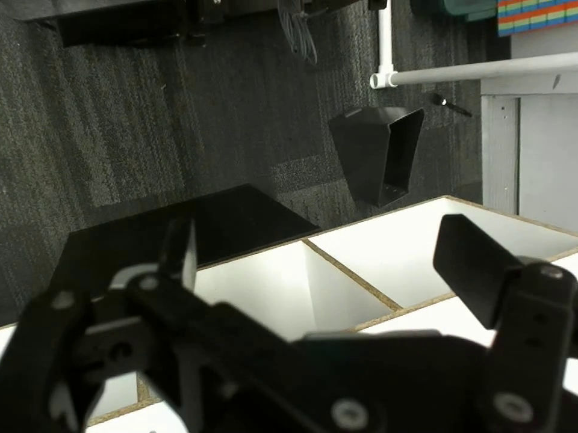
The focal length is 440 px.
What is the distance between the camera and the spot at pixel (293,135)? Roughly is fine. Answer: The distance from the camera to the spot at pixel (293,135) is 1.26 meters.
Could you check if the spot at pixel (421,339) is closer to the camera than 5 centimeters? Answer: No
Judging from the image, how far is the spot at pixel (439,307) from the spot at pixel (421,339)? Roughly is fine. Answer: From the spot at pixel (439,307) to the spot at pixel (421,339) it is 0.46 meters.
